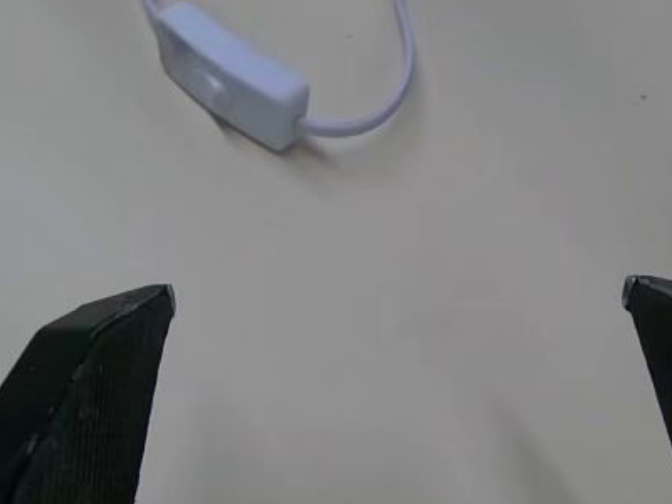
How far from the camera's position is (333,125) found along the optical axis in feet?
0.732

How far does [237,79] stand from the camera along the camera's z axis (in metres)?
0.202

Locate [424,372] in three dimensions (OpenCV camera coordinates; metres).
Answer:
(0.024, 0.033, 0.183)

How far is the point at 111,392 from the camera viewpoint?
0.078 meters

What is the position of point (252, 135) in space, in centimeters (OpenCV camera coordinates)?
(-2.7, -3.9, 21.8)

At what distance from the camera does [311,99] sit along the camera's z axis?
0.767 ft

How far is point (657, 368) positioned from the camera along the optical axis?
94mm

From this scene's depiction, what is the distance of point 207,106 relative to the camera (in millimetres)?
222

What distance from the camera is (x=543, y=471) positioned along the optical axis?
0.545 feet

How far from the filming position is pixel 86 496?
70 mm

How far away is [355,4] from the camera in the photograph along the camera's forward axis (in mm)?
260

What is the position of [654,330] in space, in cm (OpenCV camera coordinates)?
(4.6, 1.1, 9.5)

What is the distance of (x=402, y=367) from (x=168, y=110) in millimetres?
116

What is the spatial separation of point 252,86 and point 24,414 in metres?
0.152
